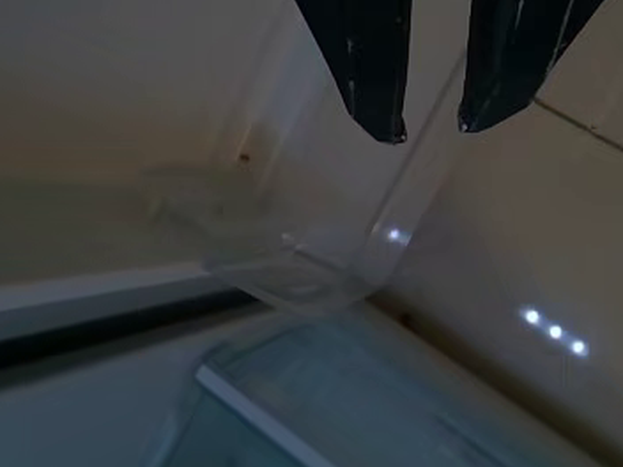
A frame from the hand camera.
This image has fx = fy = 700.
From the viewpoint of this photo, pixel (x=499, y=80) is 0.085 m away.
From pixel (x=392, y=299) to pixel (x=367, y=420) it is 0.212 m.
The scene depth at pixel (x=305, y=444) is 0.427 m.
Pixel (x=161, y=303) and pixel (x=392, y=299) differ in depth, and the closer of them is pixel (x=161, y=303).
Seen from the camera, pixel (x=367, y=420) lies at a depth of 0.493 m.
Looking through the camera, pixel (x=501, y=370) is about 0.657 m away.
A string stretched from pixel (x=305, y=444) to pixel (x=501, y=370) would measure 0.295 m.
Pixel (x=432, y=262) has a depth from the camera of 0.677 m.
